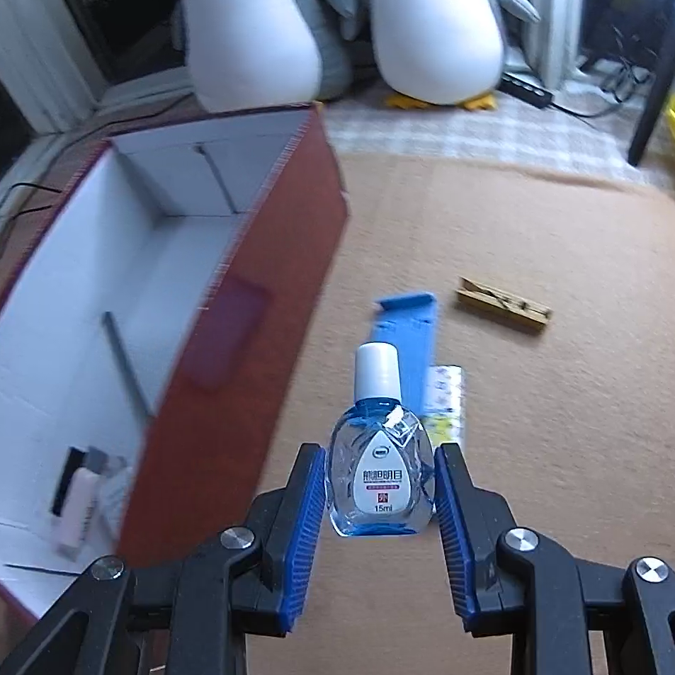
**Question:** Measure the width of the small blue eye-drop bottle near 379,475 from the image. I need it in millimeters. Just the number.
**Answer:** 27

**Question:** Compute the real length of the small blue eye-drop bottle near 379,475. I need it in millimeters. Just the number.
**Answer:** 54

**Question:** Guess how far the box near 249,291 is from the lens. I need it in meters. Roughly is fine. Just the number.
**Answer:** 0.20

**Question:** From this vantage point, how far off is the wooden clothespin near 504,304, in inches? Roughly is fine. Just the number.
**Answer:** 10

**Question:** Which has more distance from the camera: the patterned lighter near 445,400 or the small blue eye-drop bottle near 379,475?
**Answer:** patterned lighter

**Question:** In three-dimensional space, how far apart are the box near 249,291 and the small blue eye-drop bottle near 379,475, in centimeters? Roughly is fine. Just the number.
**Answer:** 12

